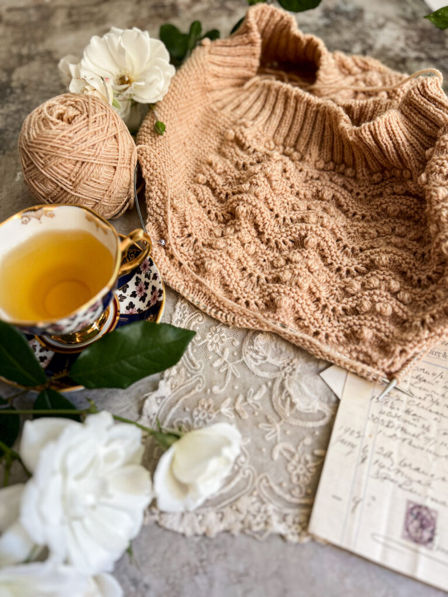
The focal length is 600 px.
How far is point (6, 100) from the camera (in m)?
0.536
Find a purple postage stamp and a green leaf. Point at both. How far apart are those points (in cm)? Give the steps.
Purple postage stamp: pixel (420, 524), depth ≈ 33.2 cm
Green leaf: pixel (130, 354), depth ≈ 34.4 cm
Offset in the image plane ≈ 18.5 cm
Depth offset = 34.4 - 33.2 = 1.2 cm
Total distance = √(offset in the image plane² + depth offset²) = √(18.5² + 1.2²) = 18.5 cm
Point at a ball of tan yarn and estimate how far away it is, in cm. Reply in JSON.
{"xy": [78, 154], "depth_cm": 38.6}
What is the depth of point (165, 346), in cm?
34.6
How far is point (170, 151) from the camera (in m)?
0.453
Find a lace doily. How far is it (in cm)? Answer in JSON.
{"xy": [260, 417], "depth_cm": 36.4}
